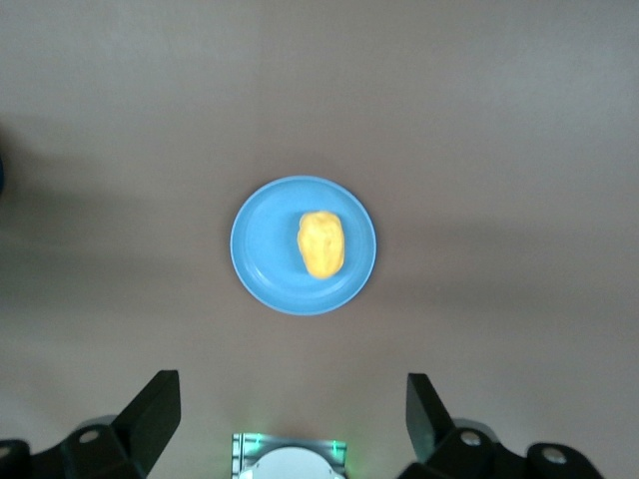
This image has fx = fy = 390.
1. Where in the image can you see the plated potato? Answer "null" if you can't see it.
(321, 244)
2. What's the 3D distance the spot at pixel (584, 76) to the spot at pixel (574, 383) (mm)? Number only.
461
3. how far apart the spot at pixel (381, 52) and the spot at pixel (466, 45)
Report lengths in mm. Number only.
106
